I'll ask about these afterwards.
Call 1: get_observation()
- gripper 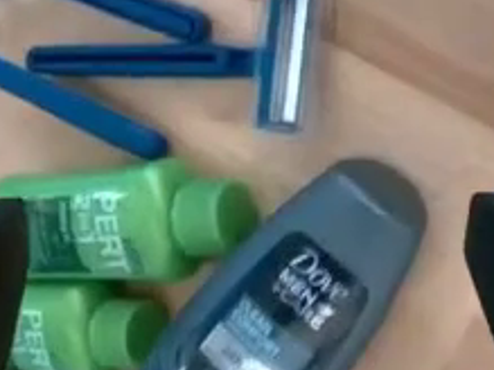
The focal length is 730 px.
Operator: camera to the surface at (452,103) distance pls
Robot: 18.6 centimetres.
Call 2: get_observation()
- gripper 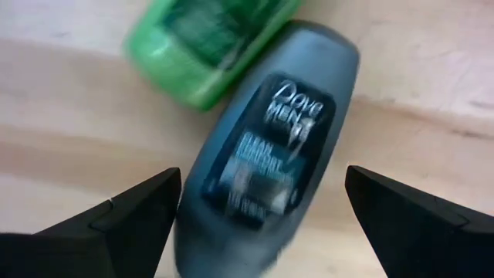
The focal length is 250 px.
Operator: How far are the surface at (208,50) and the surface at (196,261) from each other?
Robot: 6.7 centimetres.
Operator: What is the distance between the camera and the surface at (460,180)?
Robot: 10.9 centimetres.
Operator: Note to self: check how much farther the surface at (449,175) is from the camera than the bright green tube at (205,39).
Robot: 3.6 centimetres.
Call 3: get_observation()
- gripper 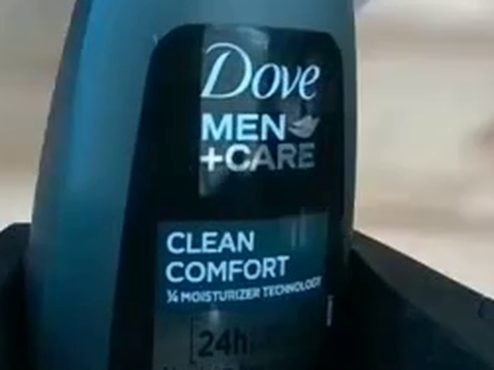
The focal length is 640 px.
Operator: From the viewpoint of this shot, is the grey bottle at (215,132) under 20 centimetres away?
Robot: Yes.
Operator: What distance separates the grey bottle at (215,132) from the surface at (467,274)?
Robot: 27.1 centimetres.
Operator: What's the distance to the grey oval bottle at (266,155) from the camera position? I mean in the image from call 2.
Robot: 7.4 centimetres.
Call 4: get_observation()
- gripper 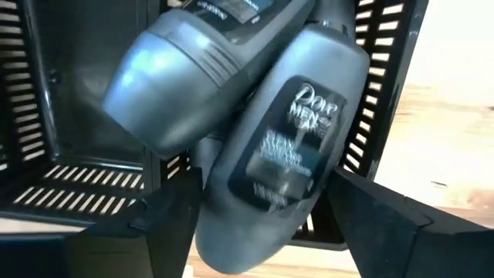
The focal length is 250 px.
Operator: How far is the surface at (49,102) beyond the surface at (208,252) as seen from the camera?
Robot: 7.7 centimetres.
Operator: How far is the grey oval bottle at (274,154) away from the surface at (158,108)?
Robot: 4.1 centimetres.
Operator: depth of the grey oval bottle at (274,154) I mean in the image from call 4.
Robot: 8.6 centimetres.
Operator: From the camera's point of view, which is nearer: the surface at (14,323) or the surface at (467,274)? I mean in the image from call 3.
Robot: The surface at (14,323).
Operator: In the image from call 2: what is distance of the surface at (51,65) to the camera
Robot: 11.1 centimetres.
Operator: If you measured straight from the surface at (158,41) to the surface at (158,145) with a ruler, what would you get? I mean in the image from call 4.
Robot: 3.3 centimetres.
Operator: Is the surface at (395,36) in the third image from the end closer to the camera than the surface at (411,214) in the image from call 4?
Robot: No.
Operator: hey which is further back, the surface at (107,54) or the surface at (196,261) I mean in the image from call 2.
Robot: The surface at (107,54).
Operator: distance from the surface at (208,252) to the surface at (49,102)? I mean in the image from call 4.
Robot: 16.4 centimetres.
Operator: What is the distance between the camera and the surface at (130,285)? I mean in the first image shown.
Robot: 24.8 centimetres.
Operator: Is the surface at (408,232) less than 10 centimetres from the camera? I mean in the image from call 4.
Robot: Yes.
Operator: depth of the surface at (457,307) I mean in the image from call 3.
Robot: 7.9 centimetres.
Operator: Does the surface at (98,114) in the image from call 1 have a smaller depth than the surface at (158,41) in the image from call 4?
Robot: No.
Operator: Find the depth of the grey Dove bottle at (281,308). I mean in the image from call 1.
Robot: 18.9 centimetres.
